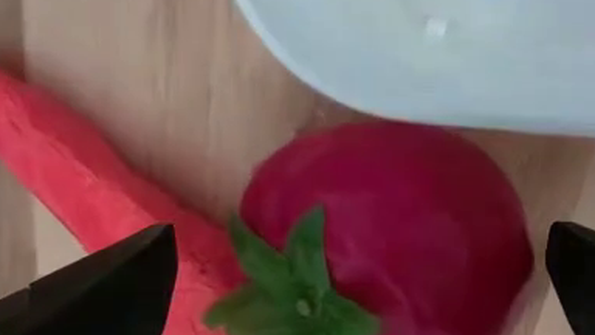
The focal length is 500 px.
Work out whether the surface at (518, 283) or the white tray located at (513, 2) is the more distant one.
The white tray located at (513, 2).
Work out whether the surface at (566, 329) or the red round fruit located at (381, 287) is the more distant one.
The surface at (566, 329).
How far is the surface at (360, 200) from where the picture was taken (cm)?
9.2 centimeters.
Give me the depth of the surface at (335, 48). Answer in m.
0.067 meters.
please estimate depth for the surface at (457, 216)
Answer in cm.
9.1 centimeters.
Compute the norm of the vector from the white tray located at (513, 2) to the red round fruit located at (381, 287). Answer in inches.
3.1 inches.
